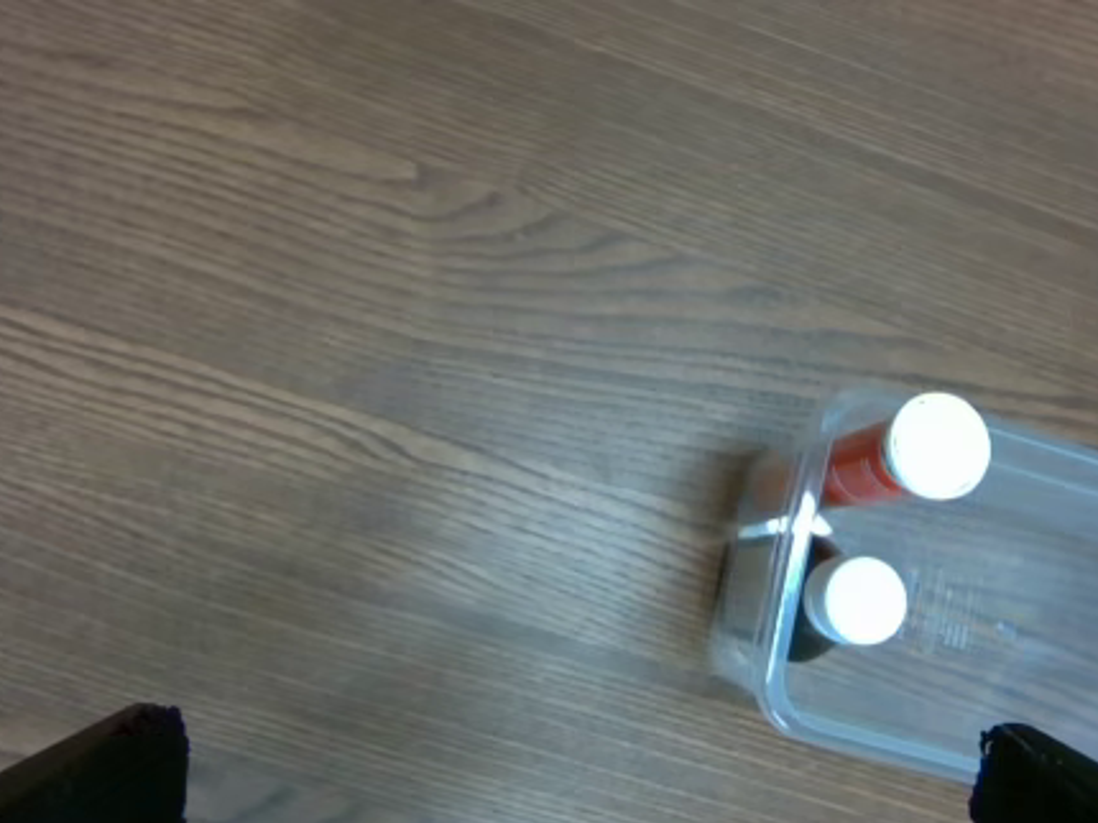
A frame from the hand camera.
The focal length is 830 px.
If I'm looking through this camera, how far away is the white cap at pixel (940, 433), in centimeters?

Somewhere near 26.5 centimeters.

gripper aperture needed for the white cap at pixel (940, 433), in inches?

Somewhere near 1.3 inches.

